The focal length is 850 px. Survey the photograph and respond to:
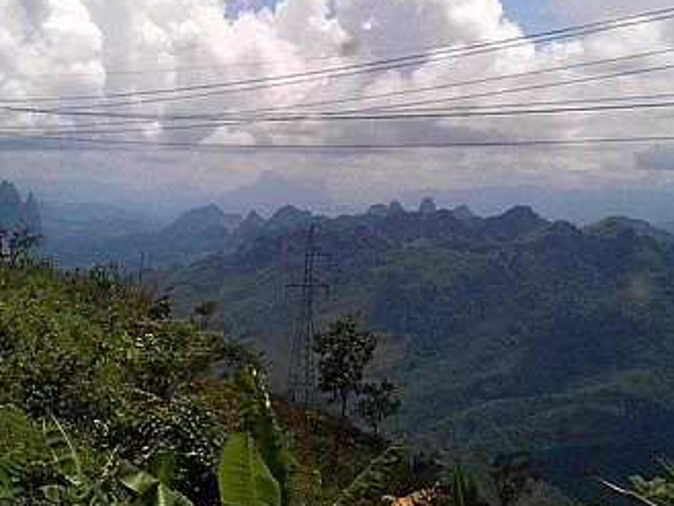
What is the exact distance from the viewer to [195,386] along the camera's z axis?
67.8 ft

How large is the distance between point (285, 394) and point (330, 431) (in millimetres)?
8050

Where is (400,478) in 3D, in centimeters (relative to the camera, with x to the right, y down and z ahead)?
(266, 950, 3649)

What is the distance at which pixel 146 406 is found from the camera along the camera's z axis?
53.4ft

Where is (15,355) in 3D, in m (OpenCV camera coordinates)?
(-6.31, 2.01, 16.73)

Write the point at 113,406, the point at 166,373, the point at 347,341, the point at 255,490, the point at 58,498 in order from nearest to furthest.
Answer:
the point at 255,490 < the point at 58,498 < the point at 113,406 < the point at 166,373 < the point at 347,341

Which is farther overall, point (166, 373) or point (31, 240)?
point (31, 240)

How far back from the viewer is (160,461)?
737cm

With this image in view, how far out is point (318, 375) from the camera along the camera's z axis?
37986mm

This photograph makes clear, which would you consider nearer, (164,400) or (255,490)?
(255,490)

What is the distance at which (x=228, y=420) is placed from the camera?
17.8 m

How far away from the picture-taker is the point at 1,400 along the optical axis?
1419 centimetres

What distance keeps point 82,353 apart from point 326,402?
81.1ft

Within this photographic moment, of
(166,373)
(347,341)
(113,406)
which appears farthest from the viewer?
(347,341)

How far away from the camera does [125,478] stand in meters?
7.24

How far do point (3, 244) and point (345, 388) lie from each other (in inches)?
1016

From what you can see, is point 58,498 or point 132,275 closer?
point 58,498

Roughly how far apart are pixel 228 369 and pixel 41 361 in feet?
63.8

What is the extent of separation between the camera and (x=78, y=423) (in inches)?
585

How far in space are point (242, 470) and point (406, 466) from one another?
114ft

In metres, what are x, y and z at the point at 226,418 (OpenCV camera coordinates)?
(-2.34, 3.50, 18.13)

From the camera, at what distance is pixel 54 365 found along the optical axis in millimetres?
15931

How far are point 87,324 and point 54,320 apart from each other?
6.62ft
